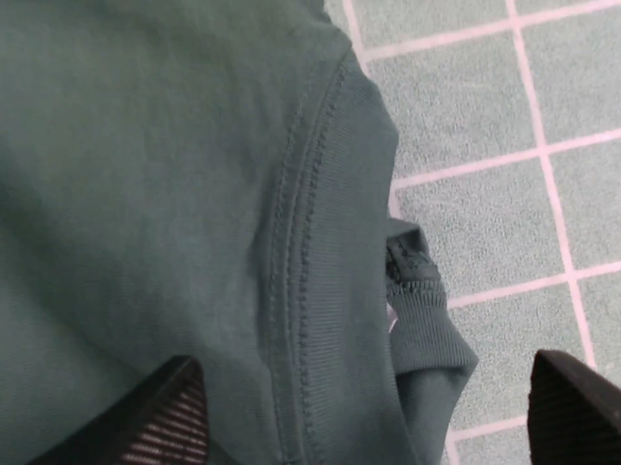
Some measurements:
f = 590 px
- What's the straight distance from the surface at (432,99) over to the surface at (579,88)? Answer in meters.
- 0.045 m
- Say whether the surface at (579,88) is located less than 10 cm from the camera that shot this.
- no
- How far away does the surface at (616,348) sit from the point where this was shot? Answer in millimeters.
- 176 mm
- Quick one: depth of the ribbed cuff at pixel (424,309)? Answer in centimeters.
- 17.2 cm
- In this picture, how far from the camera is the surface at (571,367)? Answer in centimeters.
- 10.2 cm
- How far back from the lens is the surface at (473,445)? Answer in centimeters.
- 17.7 cm
